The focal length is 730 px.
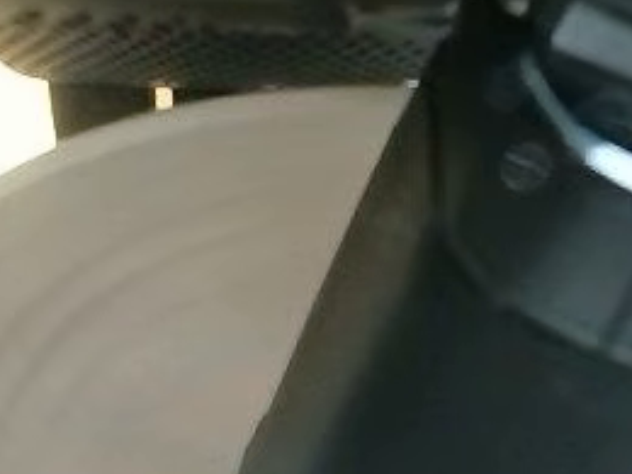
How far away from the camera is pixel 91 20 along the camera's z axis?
0.07 m

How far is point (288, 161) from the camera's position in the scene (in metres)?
0.09

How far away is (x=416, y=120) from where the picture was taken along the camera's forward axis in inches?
2.31

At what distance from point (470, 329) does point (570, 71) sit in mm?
20

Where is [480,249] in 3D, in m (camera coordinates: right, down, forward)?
(0.012, 0.001, 0.054)

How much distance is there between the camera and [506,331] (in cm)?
5.4

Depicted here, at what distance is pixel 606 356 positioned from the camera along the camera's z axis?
0.176 feet

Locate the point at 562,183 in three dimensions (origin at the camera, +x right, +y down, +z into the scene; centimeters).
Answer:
(1.7, -0.4, 5.1)

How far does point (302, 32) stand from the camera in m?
0.07

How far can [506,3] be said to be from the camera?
55 millimetres

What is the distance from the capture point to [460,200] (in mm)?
54

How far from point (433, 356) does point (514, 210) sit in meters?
0.01

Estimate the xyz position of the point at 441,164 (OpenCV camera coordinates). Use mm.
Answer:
(9, -5, 55)

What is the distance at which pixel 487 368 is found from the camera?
5.6cm
